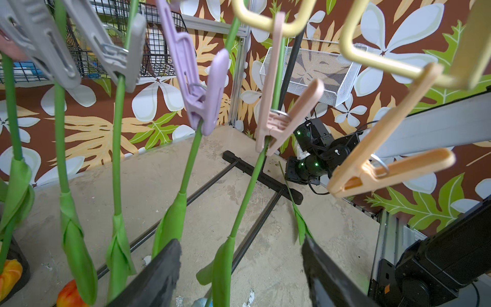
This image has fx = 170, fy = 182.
[request] Is the peach clothespin at pixel column 357, row 177 higher or lower than the gripper's aim point in the wrist camera, and by what distance? Reply in plain English.
[reply] In the end effector frame, the vertical misalignment between the approach axis and the peach clothespin at pixel column 357, row 177 is 2.4 cm up.
[request] Does the TCP fall short of the peach clothespin at pixel column 357, row 177 after 4 cm along its heading? Write 1 for yes and 0 for no.
[reply] 0
[request] need to line the fingers up with the peach clothespin at pixel column 357, row 177, which way, left or right? Reply in plain English.
[reply] Horizontally, the peach clothespin at pixel column 357, row 177 is offset from the gripper to the right.
